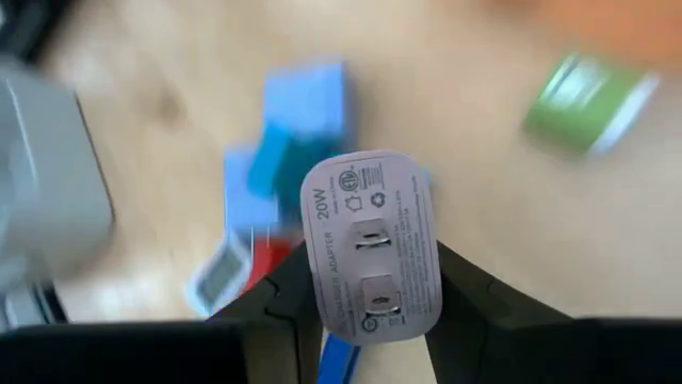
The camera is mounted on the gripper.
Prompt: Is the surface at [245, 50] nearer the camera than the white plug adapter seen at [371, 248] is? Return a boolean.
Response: false

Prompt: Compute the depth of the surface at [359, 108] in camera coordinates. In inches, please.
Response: I'd say 8.9 in.

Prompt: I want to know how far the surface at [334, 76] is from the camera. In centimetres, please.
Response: 20.6 cm or so.

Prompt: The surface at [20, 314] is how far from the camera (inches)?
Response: I'd estimate 13.6 in.

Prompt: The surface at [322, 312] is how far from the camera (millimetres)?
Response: That's 74 mm.

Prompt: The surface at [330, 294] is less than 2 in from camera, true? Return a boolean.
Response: false

